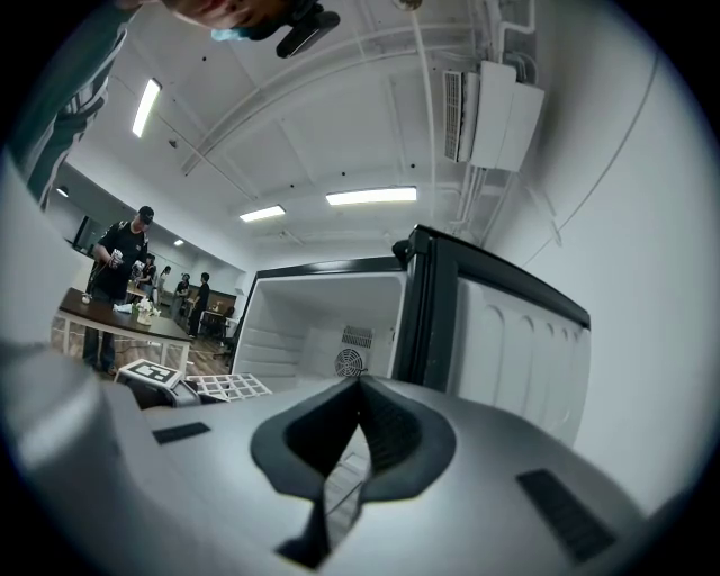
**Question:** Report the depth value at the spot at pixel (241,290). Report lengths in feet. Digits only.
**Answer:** 13.6

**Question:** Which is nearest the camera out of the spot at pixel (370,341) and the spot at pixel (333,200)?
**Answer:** spot at pixel (370,341)

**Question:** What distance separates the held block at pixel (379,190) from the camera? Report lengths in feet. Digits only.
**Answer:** Not in the image.

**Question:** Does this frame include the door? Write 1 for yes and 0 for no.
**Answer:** 1

